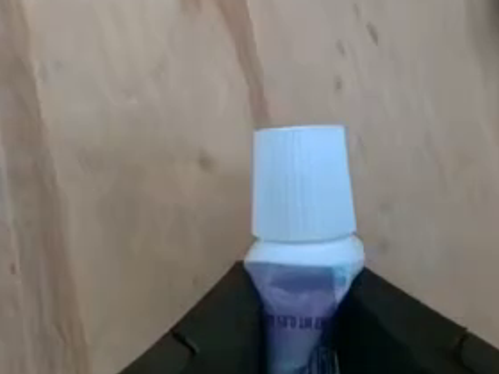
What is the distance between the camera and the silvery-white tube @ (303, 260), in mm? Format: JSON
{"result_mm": 89}
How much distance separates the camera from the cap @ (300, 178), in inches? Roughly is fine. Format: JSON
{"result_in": 4}
